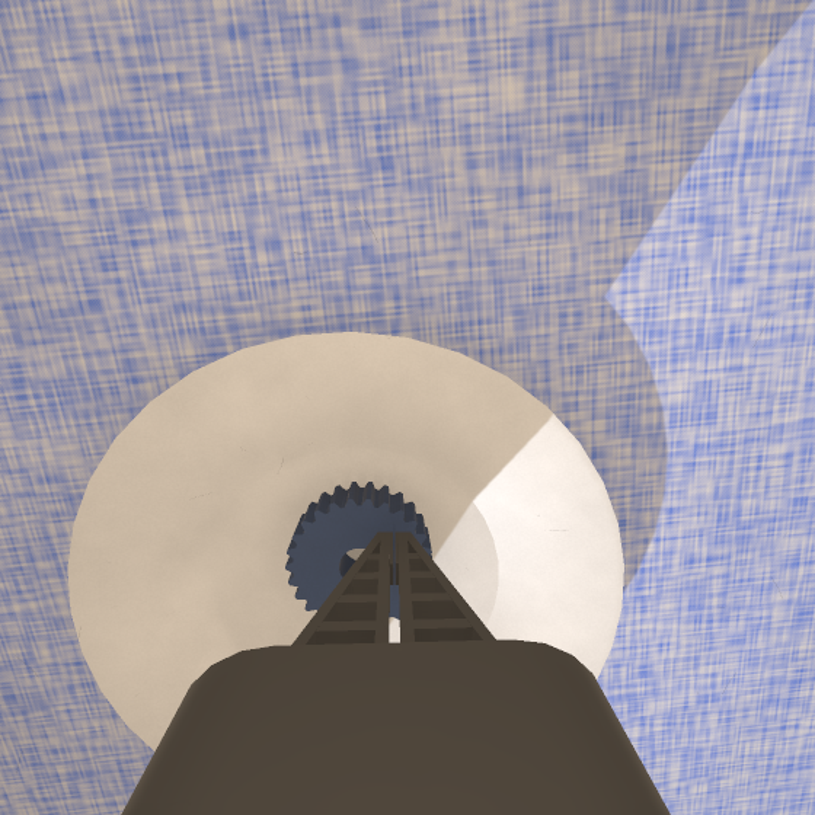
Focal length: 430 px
the surface at (760, 219) sideways correction - Right 13 cm.
TCP delta to the plate at (297, 437) - Left 4 cm; up 3 cm; forward 2 cm.
the surface at (760, 219) forward separation from fingertips along the approach axis - 2 cm.
lateral correction for the gear at (344, 534) - Left.
fingertips to the surface at (57, 416) - 13 cm.
the surface at (760, 219) height off gripper centerline, wrist view - Up 11 cm.
the surface at (716, 728) from fingertips, gripper axes - Right 16 cm; down 12 cm; forward 2 cm.
